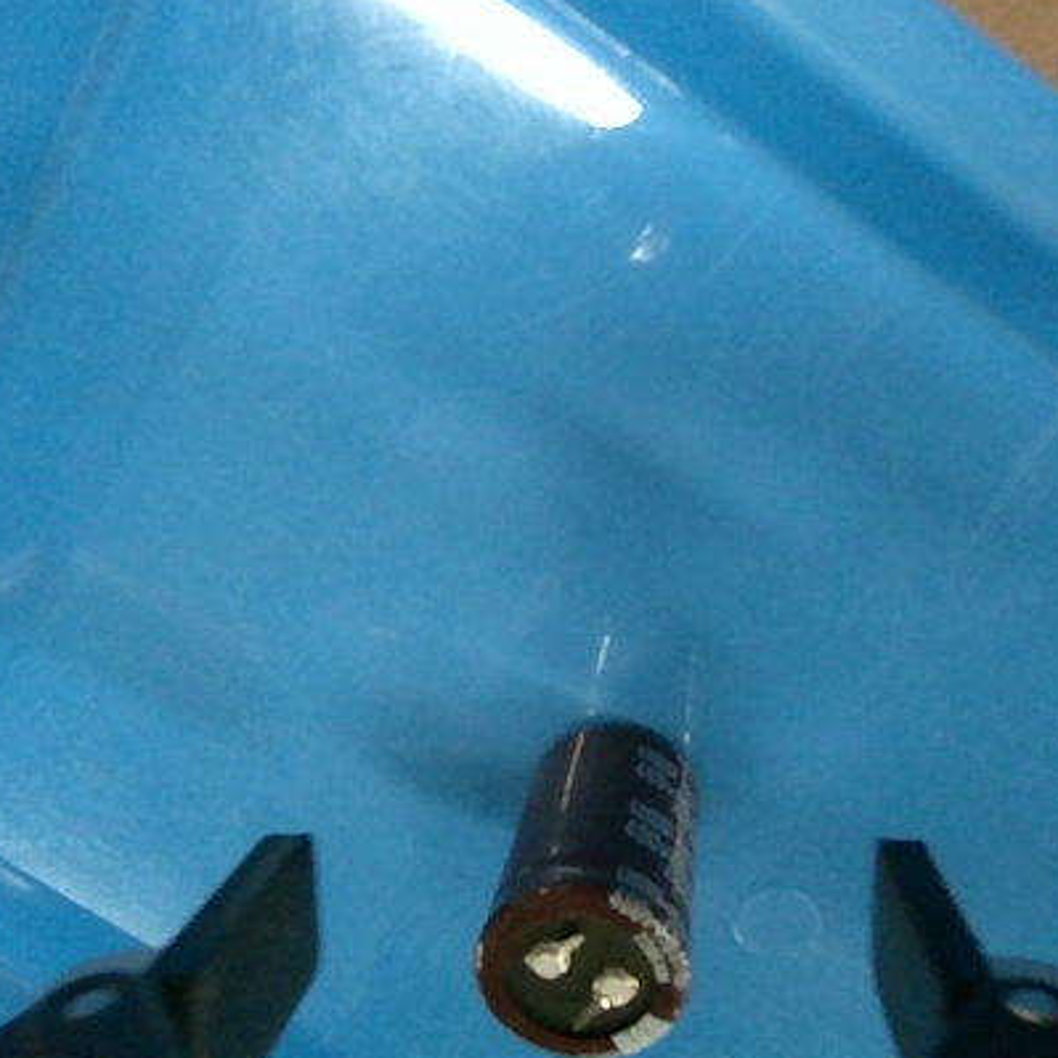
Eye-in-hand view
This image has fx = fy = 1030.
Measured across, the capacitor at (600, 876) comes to 28 mm.
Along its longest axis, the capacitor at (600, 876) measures 53 mm.
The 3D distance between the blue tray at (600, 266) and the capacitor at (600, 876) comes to 90 mm.
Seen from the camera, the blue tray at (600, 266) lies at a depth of 158 mm.
